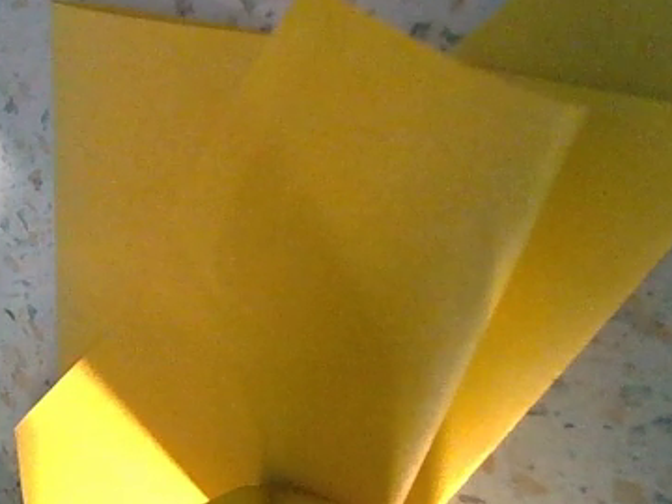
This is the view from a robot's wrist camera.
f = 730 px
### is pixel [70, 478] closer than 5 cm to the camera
no

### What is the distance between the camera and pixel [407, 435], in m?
0.075 m

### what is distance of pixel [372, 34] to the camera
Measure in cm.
6.8 cm

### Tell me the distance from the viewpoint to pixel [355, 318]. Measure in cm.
7.4 cm

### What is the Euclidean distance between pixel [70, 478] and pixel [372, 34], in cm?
8.1 cm

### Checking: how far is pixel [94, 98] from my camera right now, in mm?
86 mm

